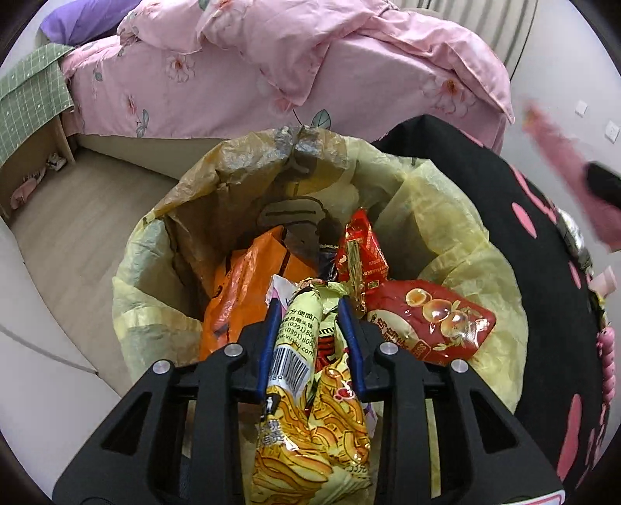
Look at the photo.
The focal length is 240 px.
the open yellow trash bag located at (x=458, y=233) range from camera (m)	0.14
